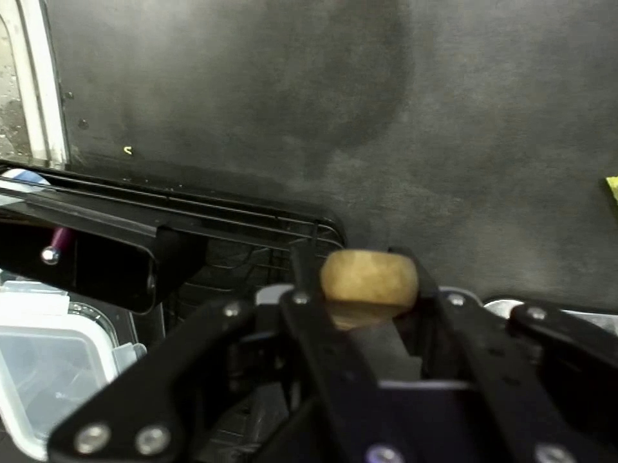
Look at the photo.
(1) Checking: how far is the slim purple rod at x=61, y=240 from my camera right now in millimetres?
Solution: 332 millimetres
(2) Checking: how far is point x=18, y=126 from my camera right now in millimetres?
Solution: 617 millimetres
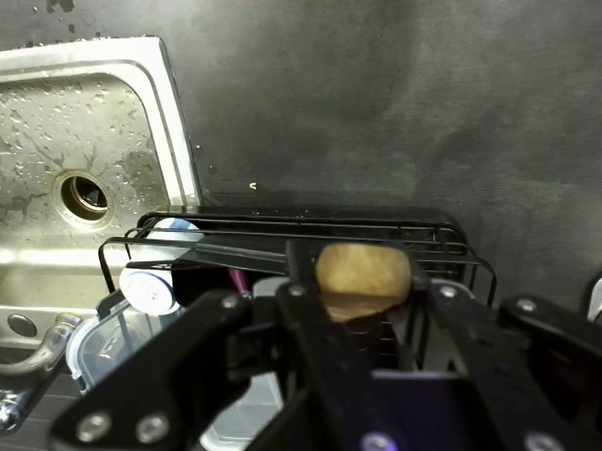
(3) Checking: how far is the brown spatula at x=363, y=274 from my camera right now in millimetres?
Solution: 134 millimetres
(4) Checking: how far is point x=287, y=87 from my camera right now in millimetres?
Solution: 480 millimetres
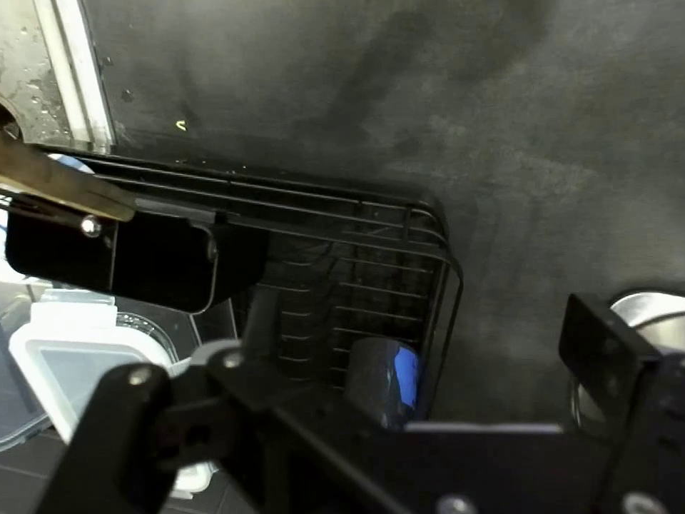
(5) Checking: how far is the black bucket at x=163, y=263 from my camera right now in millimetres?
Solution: 339 millimetres
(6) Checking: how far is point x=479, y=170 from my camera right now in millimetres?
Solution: 420 millimetres
